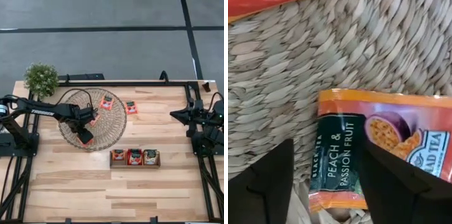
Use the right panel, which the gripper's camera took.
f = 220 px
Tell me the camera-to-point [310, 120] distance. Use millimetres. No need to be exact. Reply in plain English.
The depth is 107 millimeters.
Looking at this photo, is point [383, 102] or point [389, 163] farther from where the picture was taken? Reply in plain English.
Point [383, 102] lies farther out.
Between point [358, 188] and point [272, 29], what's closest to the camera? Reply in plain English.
That would be point [272, 29].
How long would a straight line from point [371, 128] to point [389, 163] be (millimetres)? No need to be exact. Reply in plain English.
Around 26 millimeters, point to point.
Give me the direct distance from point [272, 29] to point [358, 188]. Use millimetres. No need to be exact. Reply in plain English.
It's about 84 millimeters.
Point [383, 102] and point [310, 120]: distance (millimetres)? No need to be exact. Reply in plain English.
It comes to 35 millimeters.
